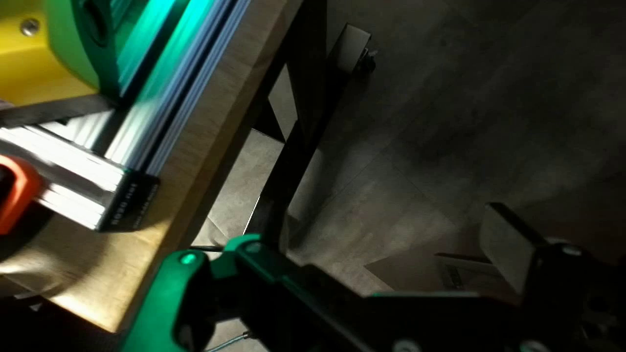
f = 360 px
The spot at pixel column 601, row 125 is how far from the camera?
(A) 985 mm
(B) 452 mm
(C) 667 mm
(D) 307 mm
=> A
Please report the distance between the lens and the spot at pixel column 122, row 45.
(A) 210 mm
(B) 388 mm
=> A
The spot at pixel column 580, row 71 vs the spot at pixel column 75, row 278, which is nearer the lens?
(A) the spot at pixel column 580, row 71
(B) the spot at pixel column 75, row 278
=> B
